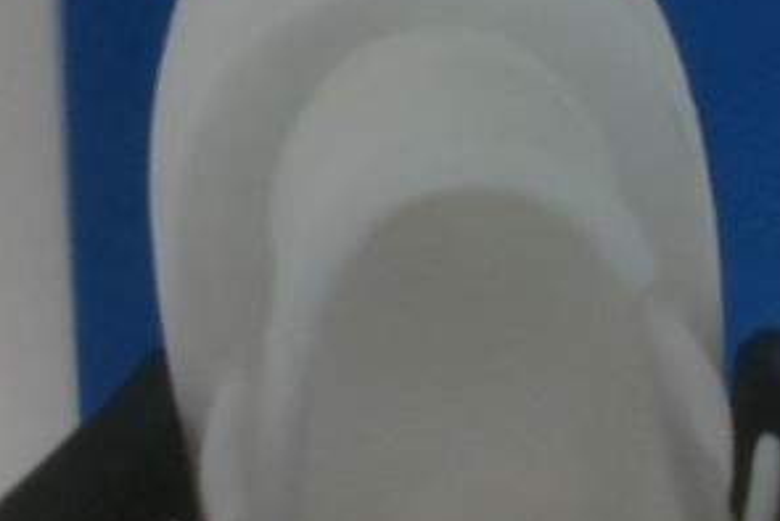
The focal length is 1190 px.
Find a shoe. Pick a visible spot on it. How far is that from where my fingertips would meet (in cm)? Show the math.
Where the fingertips would meet: at (492, 436), depth ≈ 11.9 cm
Shoe: at (432, 194), depth ≈ 13.8 cm
Ahead = object depth − fingertip depth = 13.8 − 11.9 = 1.9 cm
Right of the fingertips ≈ -0.6 cm
Down from the fingertips ≈ -2.3 cm
Distance = √(ahead² + right² + down²) = √(1.9² + (-0.6)² + (-2.3)²) = 3.0 cm
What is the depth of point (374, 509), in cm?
13.0
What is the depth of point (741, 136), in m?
0.155
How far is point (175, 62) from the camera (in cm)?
15.3
